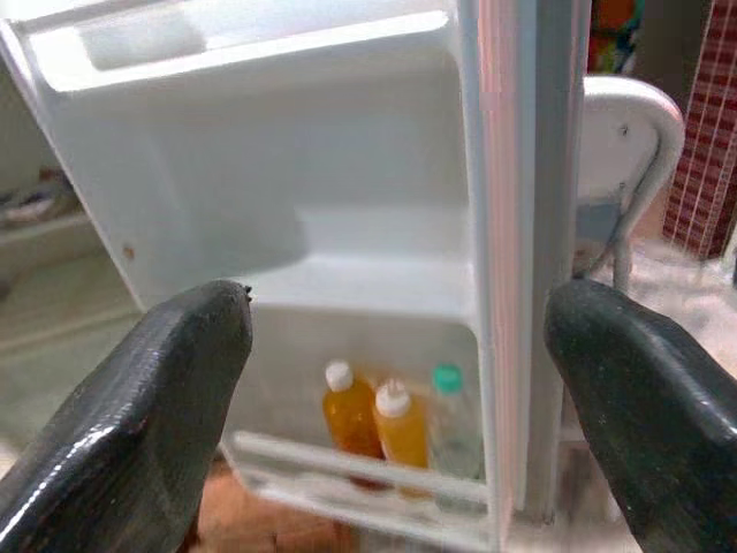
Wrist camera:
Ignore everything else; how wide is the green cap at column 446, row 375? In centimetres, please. 3 centimetres
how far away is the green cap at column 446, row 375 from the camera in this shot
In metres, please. 0.48 metres
